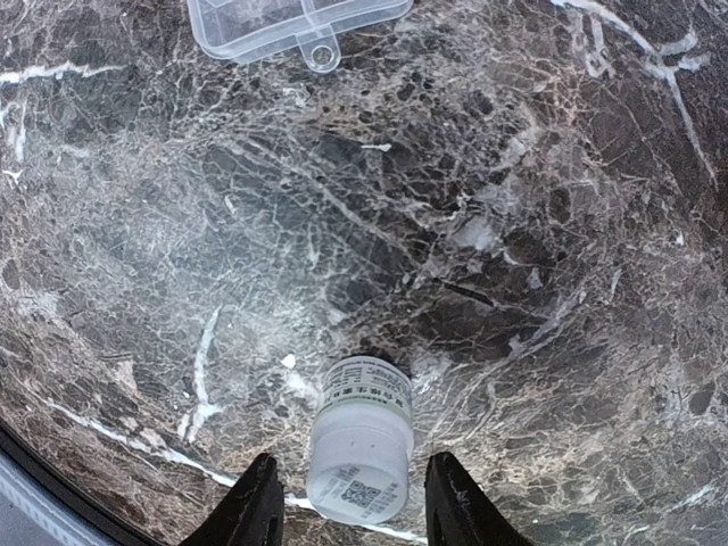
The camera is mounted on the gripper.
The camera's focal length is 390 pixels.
How far is the surface at 212,287 from the surface at 611,414?
16 centimetres
How far apart are the surface at 529,524 and the surface at 85,110 in real space, point to point?
26 centimetres
Compute the depth of the surface at 311,74 in camera coordinates.
11 centimetres
the surface at 529,524 vs the surface at 203,73, which is further away
The surface at 529,524
